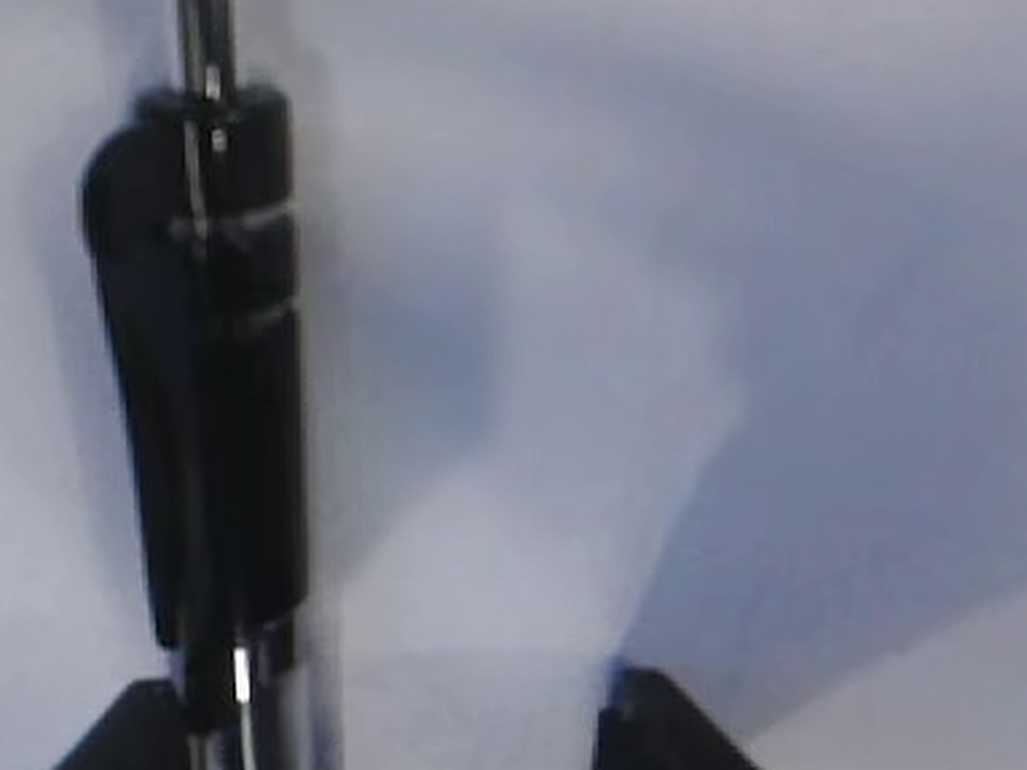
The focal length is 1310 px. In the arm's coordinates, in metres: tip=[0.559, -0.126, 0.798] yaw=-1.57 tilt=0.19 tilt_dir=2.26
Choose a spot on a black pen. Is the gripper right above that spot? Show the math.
Black pen: at (189, 191)
Going straight down, the gripper lands at: (385, 694)
Error right in the picture: about -0.014 m
Error up in the picture: about 0.050 m
Picture right, in the arm's axes = (cos(yaw), sin(yaw)) = (cos(-1.57), sin(-1.57)) = (0.001, -1.000)
Picture up, in the arm's axes = (-sin(yaw), cos(yaw)) = (1.000, 0.001)
Move = error right * picture right + error up * picture up = -0.014 * (0.001, -1.000) + 0.050 * (1.000, 0.001) = (0.050, 0.014) m
New position = tip + move = (0.559, -0.126) + (0.050, 0.014) = (0.609, -0.112) m
Length of the move = sqrt(0.050^2 + 0.014^2) = 0.052 m
Lined up (within 0.02 m)? 0.052 >= 0.02, so no
